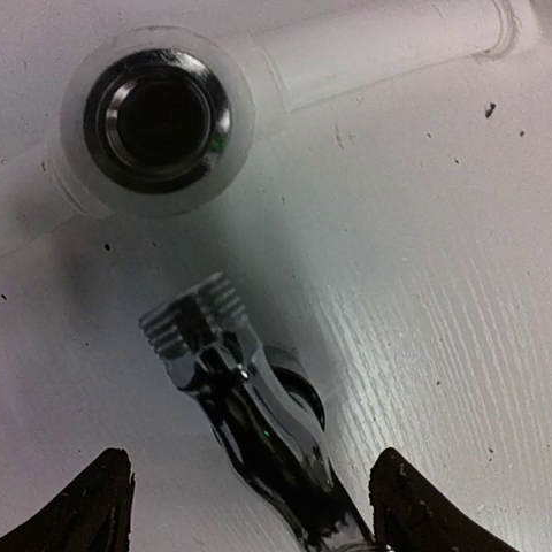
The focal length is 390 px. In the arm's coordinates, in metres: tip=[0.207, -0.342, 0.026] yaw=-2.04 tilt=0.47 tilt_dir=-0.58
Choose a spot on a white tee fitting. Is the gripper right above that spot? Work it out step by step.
White tee fitting: at (166, 109)
Going straight down, the gripper lands at: (251, 428)
Offset right in the image ≈ -0.017 m
Offset up in the image ≈ 0.081 m
Image right, in the arm's axes = (cos(yaw), sin(yaw)) = (cos(-2.04), sin(-2.04)) = (-0.452, -0.892)
Image up, in the arm's axes = (-sin(yaw), cos(yaw)) = (0.892, -0.452)
Move = offset right × image right + offset up × image up = -0.017 × (-0.452, -0.892) + 0.081 × (0.892, -0.452) = (0.080, -0.021) m
Target = tip + move = (0.207, -0.342) + (0.080, -0.021) = (0.287, -0.363) m
Distance to move = √(0.080² + (-0.021)²) = 0.083 m
Lined up (within 0.02 m)? 0.083 ≥ 0.02, so no
